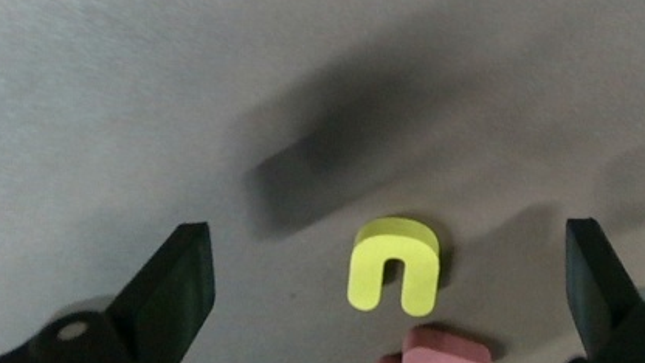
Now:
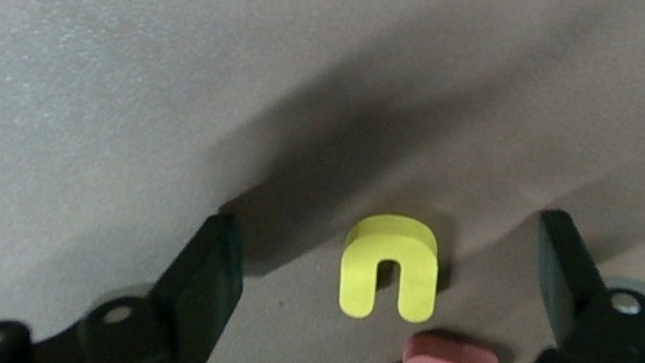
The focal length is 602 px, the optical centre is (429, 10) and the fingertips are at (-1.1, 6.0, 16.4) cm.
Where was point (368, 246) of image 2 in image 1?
[376, 245]
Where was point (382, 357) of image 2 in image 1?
[385, 347]
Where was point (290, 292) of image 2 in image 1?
[301, 285]
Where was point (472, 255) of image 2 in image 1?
[471, 254]
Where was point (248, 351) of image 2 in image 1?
[261, 338]
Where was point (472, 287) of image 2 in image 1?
[470, 285]
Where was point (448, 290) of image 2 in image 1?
[449, 287]
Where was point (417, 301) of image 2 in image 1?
[420, 298]
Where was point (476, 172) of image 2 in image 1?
[480, 169]
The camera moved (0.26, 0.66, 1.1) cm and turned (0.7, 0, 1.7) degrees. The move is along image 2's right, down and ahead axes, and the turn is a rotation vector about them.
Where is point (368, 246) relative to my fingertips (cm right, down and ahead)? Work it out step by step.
In image 1: (376, 245)
Lens distortion: small
Without the rotation = (376, 245) rotated by (-0.7, 0, -1.7) degrees = (383, 255)
Parallax in x = 383 - 368 = 15 px
Pixels from centre = 383 - 429 = -46 px
Depth = (focal length * move right - pixels from centre * move ahead) / parallax = (602 * 0.26 - (-46) * 1.1) / 15 = (156.52 - (-50.6)) / 15 = 207.12 / 15 = 13.8 cm
Right of the camera = (x - centre x) * depth / focal length = (368 - 429) * 13.8 / 602 = -1.4 cm
Down from the camera = (y - centre y) * depth / focal length = (246 - 10) * 13.8 / 602 = 5.4 cm
Offset = (right, down, depth) - fingertips = (-1.4, 5.4, 13.8) - (-1.1, 6.0, 16.4) = (-0.3, -0.6, -2.6) cm
Is that point where the fingertips would close? yes
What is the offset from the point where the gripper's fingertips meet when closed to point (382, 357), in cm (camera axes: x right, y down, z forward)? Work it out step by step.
In image 1: (385, 347)
Lens distortion: small
Without the rotation = (385, 347) rotated by (-0.7, 0, -1.7) degrees = (395, 358)
Parallax in x = 395 - 382 = 13 px
Pixels from centre = 395 - 429 = -34 px
Depth = (focal length * move right - pixels from centre * move ahead) / parallax = (602 * 0.26 - (-34) * 1.1) / 13 = (156.52 - (-37.4)) / 13 = 193.92 / 13 = 14.9 cm
Right of the camera = (x - centre x) * depth / focal length = (382 - 429) * 14.9 / 602 = -1.2 cm
Down from the camera = (y - centre y) * depth / focal length = (357 - 10) * 14.9 / 602 = 8.6 cm
Offset = (right, down, depth) - fingertips = (-1.2, 8.6, 14.9) - (-1.1, 6.0, 16.4) = (-0.1, 2.6, -1.5) cm
Is that point where the fingertips would close? no
